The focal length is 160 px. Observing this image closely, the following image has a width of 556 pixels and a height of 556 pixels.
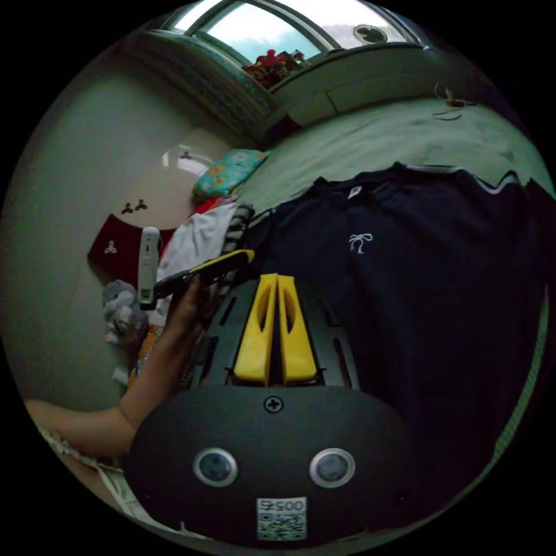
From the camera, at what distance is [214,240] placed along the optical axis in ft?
1.329

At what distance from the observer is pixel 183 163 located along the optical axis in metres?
0.978

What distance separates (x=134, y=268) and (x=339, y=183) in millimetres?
1231

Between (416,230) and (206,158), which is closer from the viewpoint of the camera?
(416,230)

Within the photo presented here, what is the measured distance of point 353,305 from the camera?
7.89 inches

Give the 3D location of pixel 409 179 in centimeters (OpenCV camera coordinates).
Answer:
(25.5, -20.1, 21.8)

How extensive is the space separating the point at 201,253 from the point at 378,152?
0.574m

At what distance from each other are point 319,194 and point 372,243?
0.691ft

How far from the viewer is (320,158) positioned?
19.45 inches

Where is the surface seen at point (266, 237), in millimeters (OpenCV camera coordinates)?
(-33, -111, 392)

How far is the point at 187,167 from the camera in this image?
1.008 meters

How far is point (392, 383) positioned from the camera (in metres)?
0.129

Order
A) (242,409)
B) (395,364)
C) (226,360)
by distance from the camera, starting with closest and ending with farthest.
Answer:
(242,409) → (226,360) → (395,364)

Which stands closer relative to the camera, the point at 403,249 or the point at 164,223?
the point at 403,249

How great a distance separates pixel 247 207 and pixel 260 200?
0.192 meters

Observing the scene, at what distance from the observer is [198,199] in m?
1.034

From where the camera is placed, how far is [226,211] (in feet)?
1.428

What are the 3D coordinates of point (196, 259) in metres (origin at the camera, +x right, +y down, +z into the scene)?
(-0.229, -0.064, 0.414)

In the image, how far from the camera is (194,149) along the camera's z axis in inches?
39.80

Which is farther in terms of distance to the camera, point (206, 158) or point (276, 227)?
point (206, 158)

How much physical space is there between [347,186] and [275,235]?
0.202 m

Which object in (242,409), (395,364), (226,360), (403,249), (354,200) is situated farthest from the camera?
(354,200)
